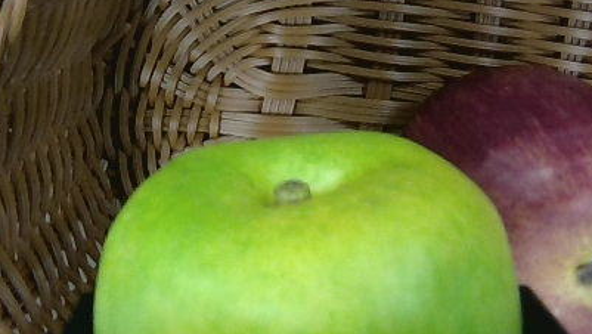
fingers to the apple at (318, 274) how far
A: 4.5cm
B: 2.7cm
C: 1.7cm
A
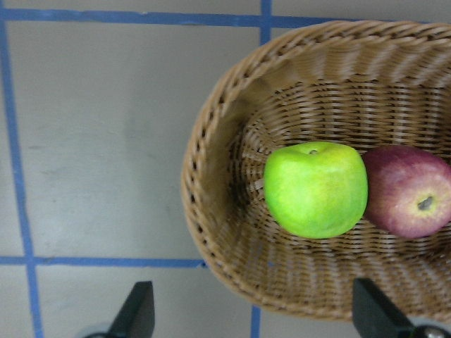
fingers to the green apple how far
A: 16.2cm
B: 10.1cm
B
